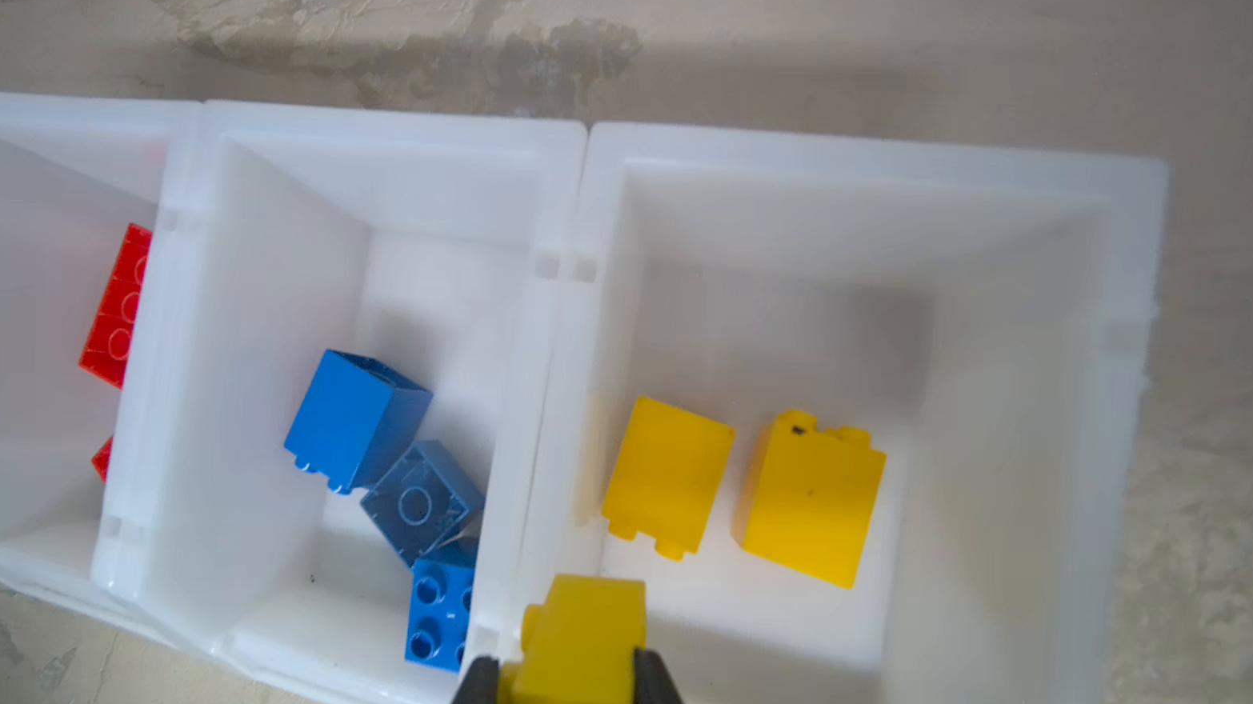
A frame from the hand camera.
After mirroring the image horizontally, which of the two has the smaller x coordinate, the yellow brick seen at (x=816, y=474) or the blue lego seen at (x=442, y=570)?
a: the yellow brick
b: the blue lego
-> a
A guess about which side of the blue lego seen at (x=442, y=570) the yellow brick seen at (x=816, y=474) is on turned out incorrect. Which side was guessed, left or right?
a: right
b: left
-> b
